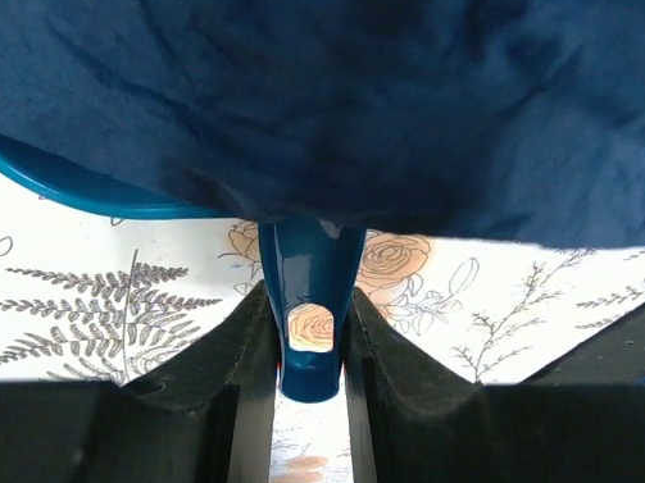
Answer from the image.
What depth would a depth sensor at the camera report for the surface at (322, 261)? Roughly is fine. It's about 11cm away.
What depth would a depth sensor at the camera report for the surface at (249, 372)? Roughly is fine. It's about 9cm away.
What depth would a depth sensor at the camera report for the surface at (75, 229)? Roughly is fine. It's about 13cm away.
